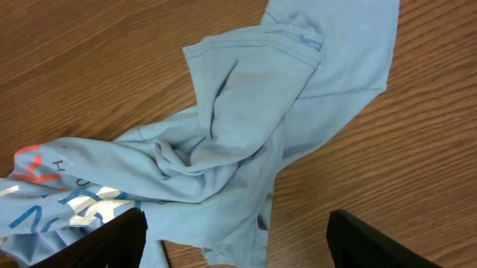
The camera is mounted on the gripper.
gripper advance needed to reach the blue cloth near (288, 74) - 208 mm
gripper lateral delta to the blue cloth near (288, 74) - Right by 58 mm
